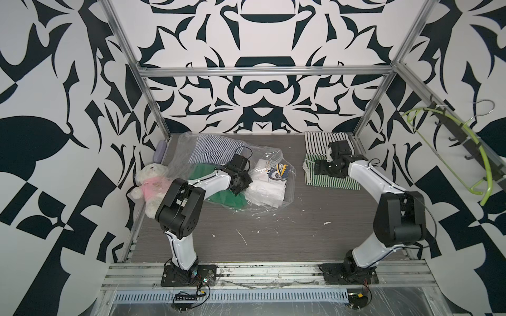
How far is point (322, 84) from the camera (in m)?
1.02
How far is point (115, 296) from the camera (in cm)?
71.0
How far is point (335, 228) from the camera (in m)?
0.88
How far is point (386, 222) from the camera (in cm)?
47.8
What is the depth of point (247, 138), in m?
1.24
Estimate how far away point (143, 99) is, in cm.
102.7
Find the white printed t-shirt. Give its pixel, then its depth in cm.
(268, 186), 98.2 cm
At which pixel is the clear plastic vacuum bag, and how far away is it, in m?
(273, 186), 0.977 m
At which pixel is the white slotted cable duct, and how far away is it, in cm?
(135, 296), 70.9 cm
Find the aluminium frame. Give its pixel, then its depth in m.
(374, 287), 0.728 m
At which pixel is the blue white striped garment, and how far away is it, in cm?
(207, 148), 105.7 cm
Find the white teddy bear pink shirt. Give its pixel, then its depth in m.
(152, 180), 0.918 m
